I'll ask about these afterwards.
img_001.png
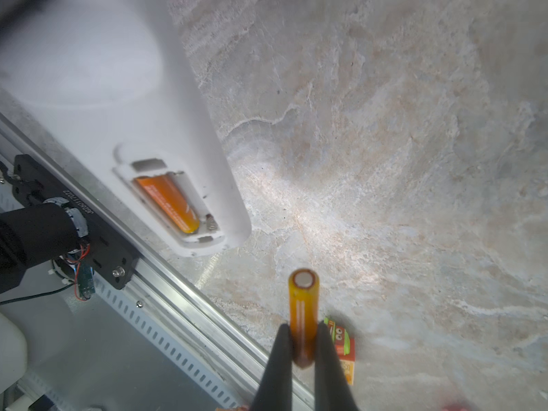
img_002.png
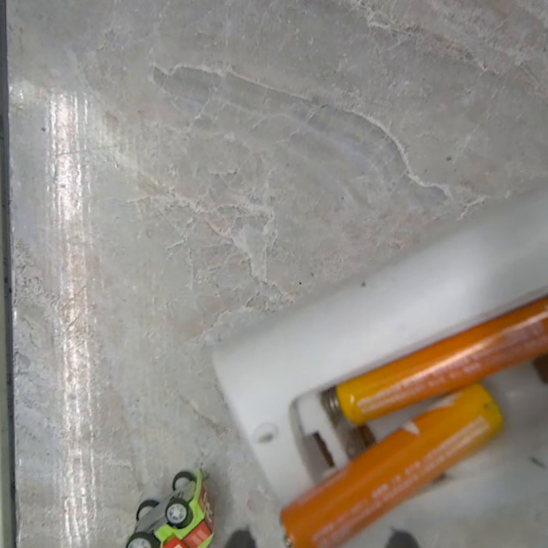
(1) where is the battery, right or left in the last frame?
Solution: right
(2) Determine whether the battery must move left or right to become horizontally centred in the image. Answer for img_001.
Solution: right
